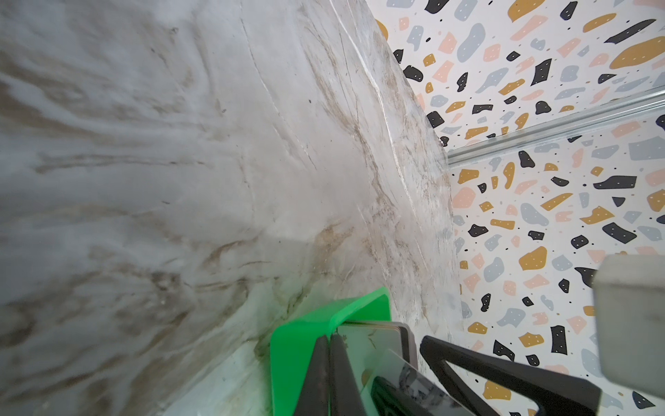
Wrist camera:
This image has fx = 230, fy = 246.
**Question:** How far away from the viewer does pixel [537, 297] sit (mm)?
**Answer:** 516 millimetres

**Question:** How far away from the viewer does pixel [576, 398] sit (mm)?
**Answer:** 102 millimetres

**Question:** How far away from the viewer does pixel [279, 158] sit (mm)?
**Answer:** 157 millimetres

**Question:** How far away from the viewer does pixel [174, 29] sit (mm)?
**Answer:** 114 millimetres

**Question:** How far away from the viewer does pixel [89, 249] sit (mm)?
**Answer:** 81 millimetres

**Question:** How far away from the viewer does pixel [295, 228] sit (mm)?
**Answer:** 160 millimetres

